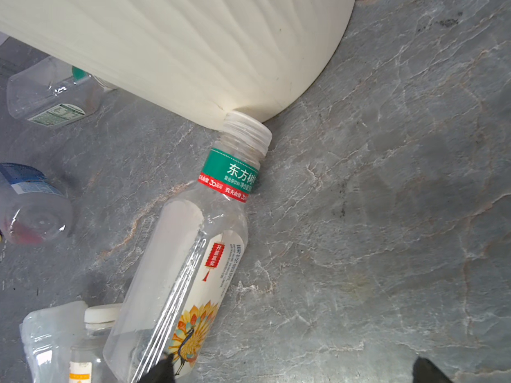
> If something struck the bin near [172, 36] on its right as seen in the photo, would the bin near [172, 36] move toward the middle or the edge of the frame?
the edge
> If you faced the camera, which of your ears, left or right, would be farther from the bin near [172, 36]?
left
